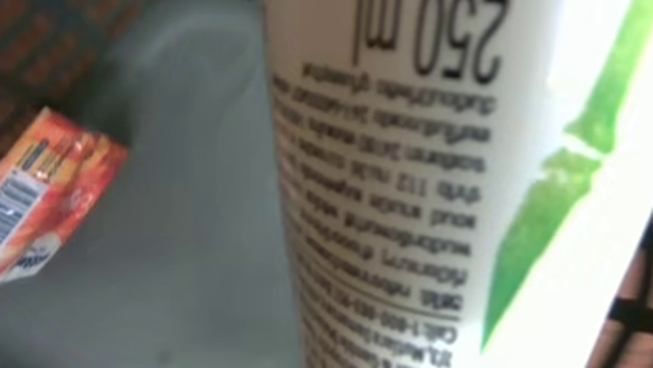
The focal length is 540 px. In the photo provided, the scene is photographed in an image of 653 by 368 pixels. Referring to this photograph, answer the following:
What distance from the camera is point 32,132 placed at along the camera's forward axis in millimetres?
239

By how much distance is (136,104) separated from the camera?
294mm

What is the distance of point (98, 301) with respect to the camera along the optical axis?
291 millimetres

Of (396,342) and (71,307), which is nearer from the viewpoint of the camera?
(396,342)

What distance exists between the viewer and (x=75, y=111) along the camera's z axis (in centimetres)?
28.4

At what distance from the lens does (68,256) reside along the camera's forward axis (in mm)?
289

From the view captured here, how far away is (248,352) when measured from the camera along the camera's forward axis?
0.30 meters

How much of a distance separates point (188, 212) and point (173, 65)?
79 mm

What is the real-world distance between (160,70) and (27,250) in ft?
0.35

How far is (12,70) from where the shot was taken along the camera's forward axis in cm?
22.7

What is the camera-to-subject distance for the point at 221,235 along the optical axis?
0.30 m

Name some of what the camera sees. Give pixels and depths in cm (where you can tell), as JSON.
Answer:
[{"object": "white tube", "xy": [421, 114]}, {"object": "orange pack", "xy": [18, 197], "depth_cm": 23.7}]

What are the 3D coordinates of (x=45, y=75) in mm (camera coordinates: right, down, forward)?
(-120, -47, 249)

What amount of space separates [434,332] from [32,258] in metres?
0.26

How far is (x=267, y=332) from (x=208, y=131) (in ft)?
0.38

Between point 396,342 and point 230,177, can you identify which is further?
point 230,177

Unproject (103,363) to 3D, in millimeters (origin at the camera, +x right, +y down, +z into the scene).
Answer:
(-111, 91, 292)

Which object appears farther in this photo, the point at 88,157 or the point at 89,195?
the point at 89,195
